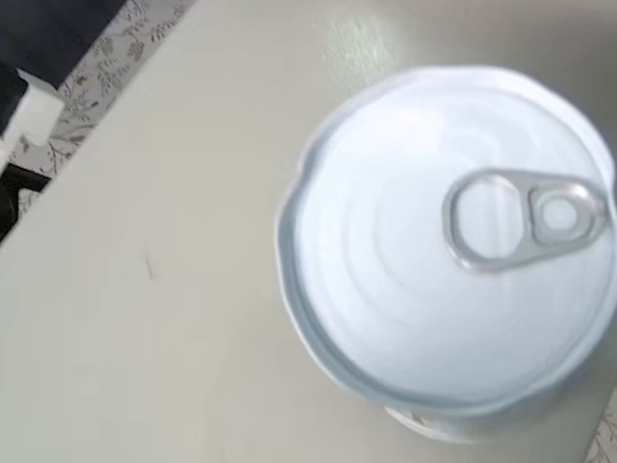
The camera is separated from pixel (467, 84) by 12.8 cm.
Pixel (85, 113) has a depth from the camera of 74.0 cm.
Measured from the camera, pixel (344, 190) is 13.0 cm away.
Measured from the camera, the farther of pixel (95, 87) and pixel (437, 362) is pixel (95, 87).
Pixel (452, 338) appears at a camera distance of 11.3 cm.
